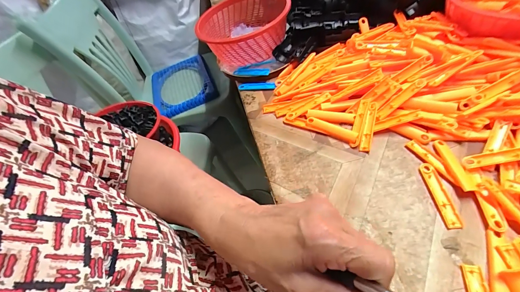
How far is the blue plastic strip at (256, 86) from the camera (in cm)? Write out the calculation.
Opposite edges: (238, 87), (275, 85)
Actual size ≈ 6.8 cm
Size in pixels = sqrt((275 - 238)^2 + (87 - 85)^2) = 37 px
Focal length ≈ 260 px
Distance from the camera = focal length * actual size / size in pixels = 260 * 6.8 / 37 = 47.8 cm
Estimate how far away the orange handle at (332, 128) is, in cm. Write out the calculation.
Opposite edges: (306, 120), (356, 139)
Actual size ≈ 7.6 cm
Size in pixels = sqrt((356 - 306)^2 + (139 - 120)^2) = 53 px
Distance from the camera = focal length * actual size / size in pixels = 260 * 7.6 / 53 = 37.3 cm
